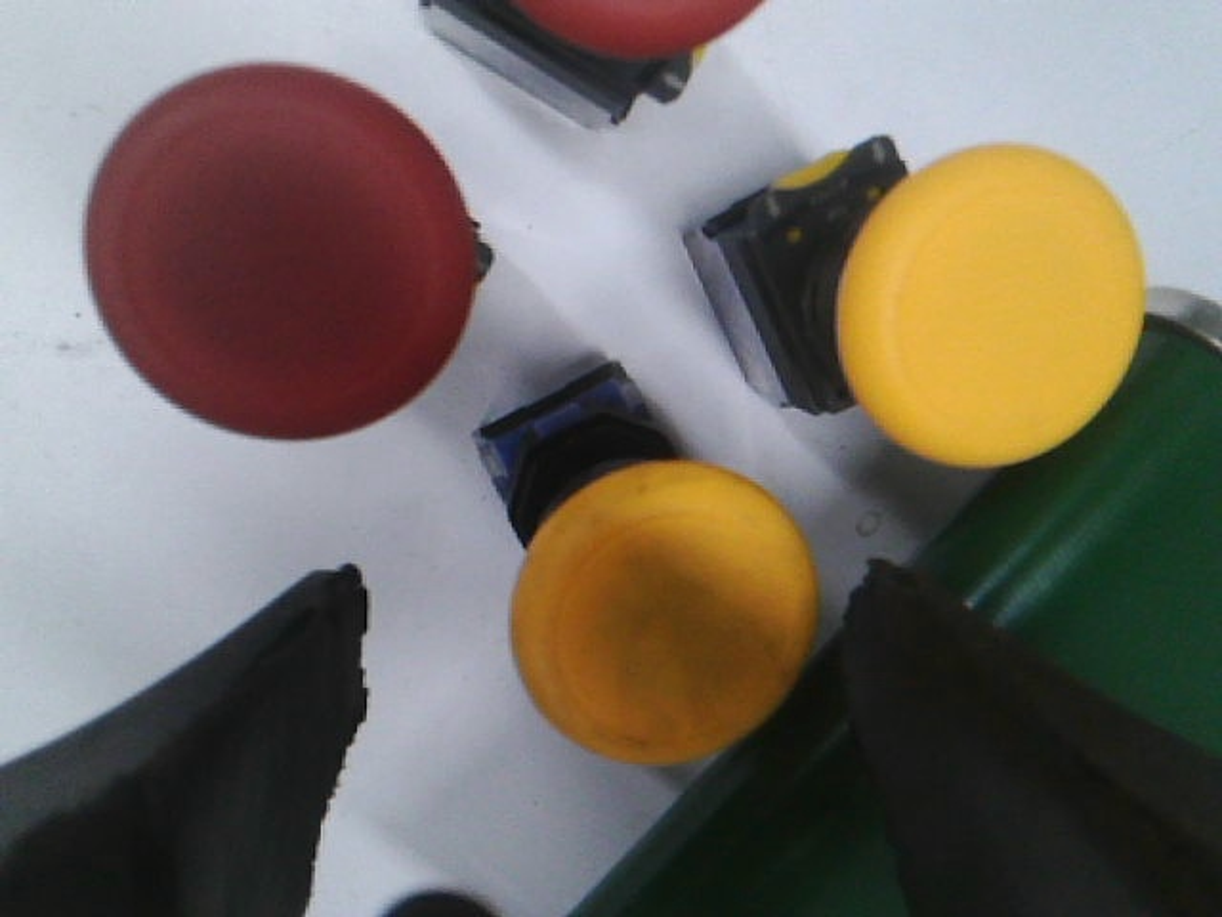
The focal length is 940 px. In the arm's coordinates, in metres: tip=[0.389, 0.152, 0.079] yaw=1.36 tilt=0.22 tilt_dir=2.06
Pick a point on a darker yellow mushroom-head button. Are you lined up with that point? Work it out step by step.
Darker yellow mushroom-head button: pixel (663, 608)
Spot straight below the gripper: (609, 687)
Gap right in the picture ≈ 0.006 m
Gap up in the picture ≈ 0.011 m
Picture right, in the arm's axes = (cos(yaw), sin(yaw)) = (cos(1.36), sin(1.36)) = (0.209, 0.978)
Picture up, in the arm's axes = (-sin(yaw), cos(yaw)) = (-0.978, 0.209)
Move = gap right × picture right + gap up × picture up = 0.006 × (0.209, 0.978) + 0.011 × (-0.978, 0.209) = (-0.010, 0.008) m
Target = tip + move = (0.389, 0.152) + (-0.010, 0.008) = (0.379, 0.160) m
Distance to move = √((-0.010)² + 0.008²) = 0.013 m
Lined up (within 0.02 m)? 0.013 < 0.02, so yes
